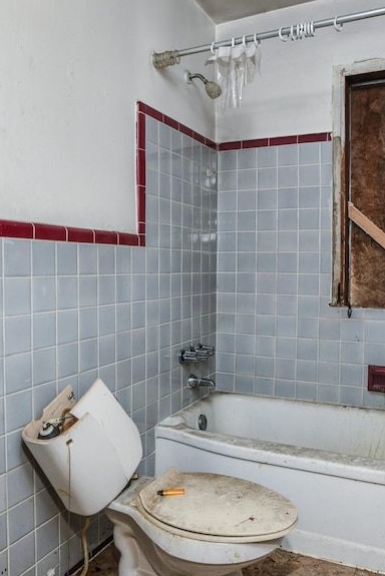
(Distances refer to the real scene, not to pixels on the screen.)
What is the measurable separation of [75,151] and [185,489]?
48.6 inches

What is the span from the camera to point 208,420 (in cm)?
265

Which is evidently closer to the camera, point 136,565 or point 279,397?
point 136,565

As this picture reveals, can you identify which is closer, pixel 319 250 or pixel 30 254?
pixel 30 254

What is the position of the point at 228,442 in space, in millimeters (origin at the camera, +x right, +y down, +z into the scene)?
(150, 660, 2056)

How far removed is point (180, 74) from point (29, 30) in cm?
105

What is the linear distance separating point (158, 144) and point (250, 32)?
3.53ft

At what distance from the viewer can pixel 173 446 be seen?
2199 mm

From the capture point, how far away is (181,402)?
2.48 m

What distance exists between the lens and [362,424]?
2472 millimetres

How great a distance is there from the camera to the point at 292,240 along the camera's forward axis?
271 cm

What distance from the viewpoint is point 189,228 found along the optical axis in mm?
2551

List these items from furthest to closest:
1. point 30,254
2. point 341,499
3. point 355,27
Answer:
point 355,27
point 341,499
point 30,254

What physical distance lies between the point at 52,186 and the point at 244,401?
1.63 m

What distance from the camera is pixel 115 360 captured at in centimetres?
196

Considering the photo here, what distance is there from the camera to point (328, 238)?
2.63 meters

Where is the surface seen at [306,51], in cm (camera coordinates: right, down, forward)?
(60, -124, 267)

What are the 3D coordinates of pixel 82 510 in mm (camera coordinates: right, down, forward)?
(-356, 722, 1538)

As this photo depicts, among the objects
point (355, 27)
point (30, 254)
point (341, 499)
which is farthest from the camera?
point (355, 27)

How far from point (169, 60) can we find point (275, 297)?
131cm

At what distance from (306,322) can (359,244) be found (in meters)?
0.49

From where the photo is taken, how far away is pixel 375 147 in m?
2.61
